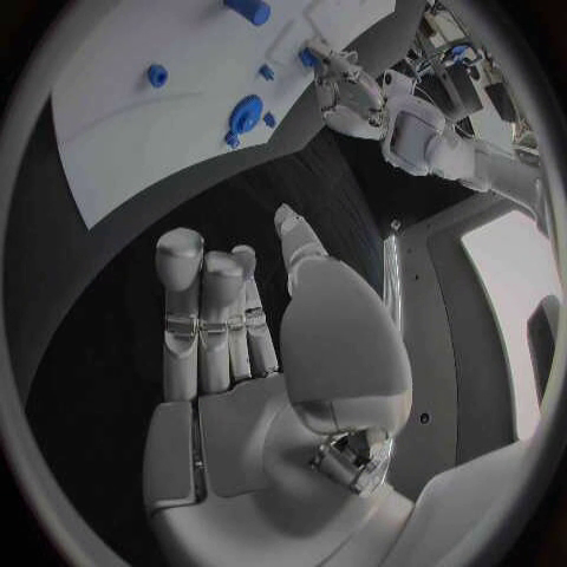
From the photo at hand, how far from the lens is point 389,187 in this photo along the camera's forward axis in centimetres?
225.6

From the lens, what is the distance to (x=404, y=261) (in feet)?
6.646

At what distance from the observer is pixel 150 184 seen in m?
0.156

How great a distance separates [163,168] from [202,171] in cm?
11.5

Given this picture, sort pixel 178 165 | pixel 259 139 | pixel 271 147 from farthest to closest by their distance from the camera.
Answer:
pixel 271 147 > pixel 259 139 > pixel 178 165

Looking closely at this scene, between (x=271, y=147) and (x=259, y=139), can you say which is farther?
(x=271, y=147)

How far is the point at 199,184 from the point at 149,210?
0.119 m

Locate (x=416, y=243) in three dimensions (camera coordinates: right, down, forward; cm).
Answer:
(227.2, -51.7, 201.8)

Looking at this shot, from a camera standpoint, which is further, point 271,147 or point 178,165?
point 271,147

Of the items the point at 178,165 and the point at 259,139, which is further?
the point at 259,139

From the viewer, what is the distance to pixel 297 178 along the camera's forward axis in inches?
44.33

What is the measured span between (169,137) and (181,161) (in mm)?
52

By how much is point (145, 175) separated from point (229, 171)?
251 millimetres

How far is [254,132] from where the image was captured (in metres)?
0.270

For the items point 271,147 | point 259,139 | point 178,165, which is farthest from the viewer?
point 271,147

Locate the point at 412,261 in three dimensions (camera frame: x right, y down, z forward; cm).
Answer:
(203.6, -26.0, 190.4)

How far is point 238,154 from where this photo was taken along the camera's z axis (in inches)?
12.34

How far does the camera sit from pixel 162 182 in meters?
0.187

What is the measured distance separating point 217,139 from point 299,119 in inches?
12.13

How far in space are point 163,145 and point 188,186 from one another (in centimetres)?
13.5

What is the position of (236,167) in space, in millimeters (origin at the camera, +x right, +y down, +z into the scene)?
(-110, -244, 368)

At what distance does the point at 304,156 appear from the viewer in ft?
4.183

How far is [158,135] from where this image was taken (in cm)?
11.3
